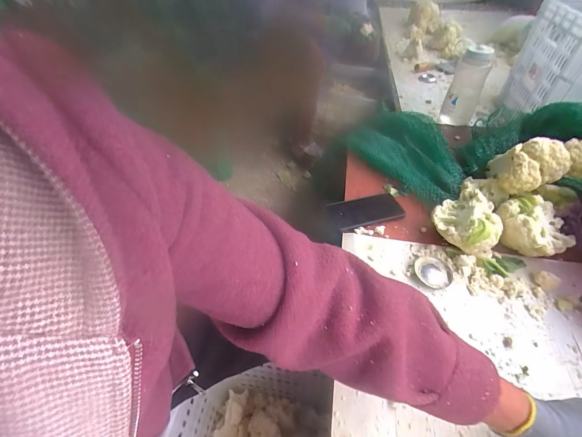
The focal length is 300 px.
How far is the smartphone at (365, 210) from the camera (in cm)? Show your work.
Edges: (326, 220), (400, 205)
True span across the line of sight ≈ 16.0 cm
Apparent span = √((400 − 326)² + (220 − 205)²) = 76 px
Distance from the camera = focal length × true span / apparent span = 300 × 16.0 / 76 = 63.2 cm
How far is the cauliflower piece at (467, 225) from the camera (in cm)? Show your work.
Edges: (460, 192), (491, 248)
True span across the line of sight ≈ 11.9 cm
Apparent span = √((491 − 460)² + (248 − 192)²) = 64 px
Distance from the camera = focal length × true span / apparent span = 300 × 11.9 / 64 = 55.8 cm
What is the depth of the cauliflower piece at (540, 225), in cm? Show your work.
Edges: (499, 240), (575, 240)
True span across the line of sight ≈ 14.1 cm
Apparent span = 575 − 499 = 76 px
Distance from the camera = focal length × true span / apparent span = 300 × 14.1 / 76 = 55.7 cm
